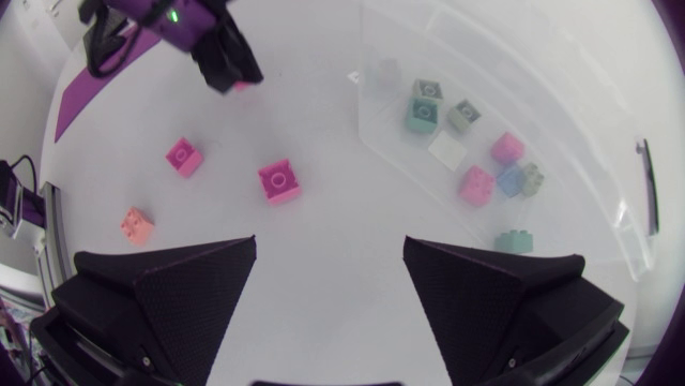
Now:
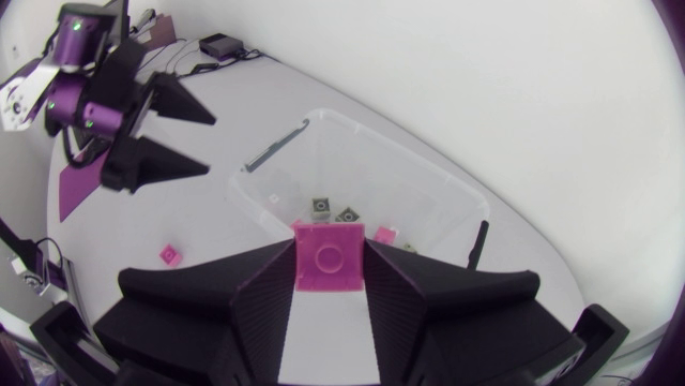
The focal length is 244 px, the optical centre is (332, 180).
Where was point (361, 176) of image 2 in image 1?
[498, 51]
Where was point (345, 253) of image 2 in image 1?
moved
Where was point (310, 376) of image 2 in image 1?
[410, 360]
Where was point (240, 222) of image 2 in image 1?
[303, 105]
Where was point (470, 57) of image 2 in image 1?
out of view
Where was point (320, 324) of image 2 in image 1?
hidden
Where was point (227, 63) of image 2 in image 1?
out of view
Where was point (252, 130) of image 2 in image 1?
[315, 7]
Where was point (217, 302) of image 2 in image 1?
on the gripper
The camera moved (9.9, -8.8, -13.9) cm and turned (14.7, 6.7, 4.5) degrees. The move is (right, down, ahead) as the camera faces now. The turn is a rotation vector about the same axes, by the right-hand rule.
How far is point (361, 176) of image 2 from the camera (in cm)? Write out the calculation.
Match in image 1: (498, 51)
Lens distortion: too large to triangulate
Estimated depth ≈ 37.6 cm
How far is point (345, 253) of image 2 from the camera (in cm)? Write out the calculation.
Match in image 1: it moved, so can't triangulate
Estimated depth ≈ 9.9 cm
